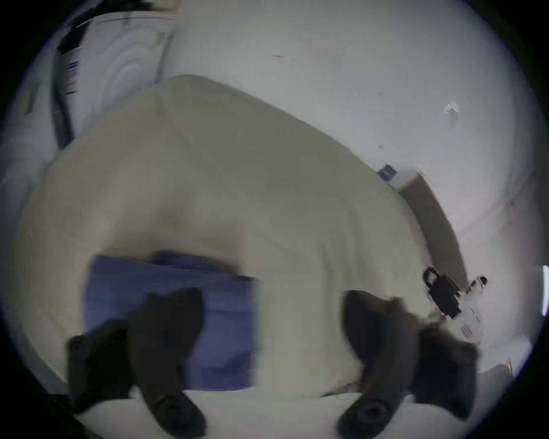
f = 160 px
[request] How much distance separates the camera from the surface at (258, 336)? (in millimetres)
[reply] 207 millimetres
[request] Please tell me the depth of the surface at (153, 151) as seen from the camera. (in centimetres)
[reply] 27.4 centimetres
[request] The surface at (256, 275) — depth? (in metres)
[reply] 0.259 metres
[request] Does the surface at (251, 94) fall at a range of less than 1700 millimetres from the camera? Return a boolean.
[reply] True
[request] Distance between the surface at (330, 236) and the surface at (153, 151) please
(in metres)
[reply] 0.478 metres
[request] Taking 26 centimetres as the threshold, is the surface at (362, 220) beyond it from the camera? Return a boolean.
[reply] True
